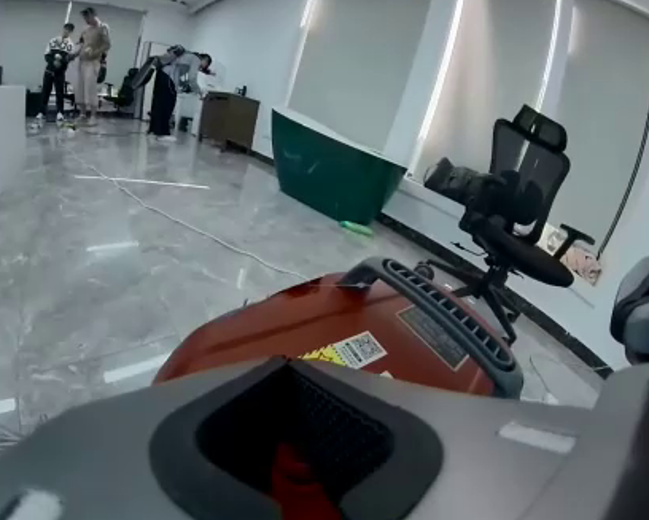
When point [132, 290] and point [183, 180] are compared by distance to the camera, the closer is point [132, 290].
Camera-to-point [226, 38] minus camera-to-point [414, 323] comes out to 2.7 m.
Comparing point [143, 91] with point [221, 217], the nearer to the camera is point [221, 217].
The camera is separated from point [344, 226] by 1.7 m.
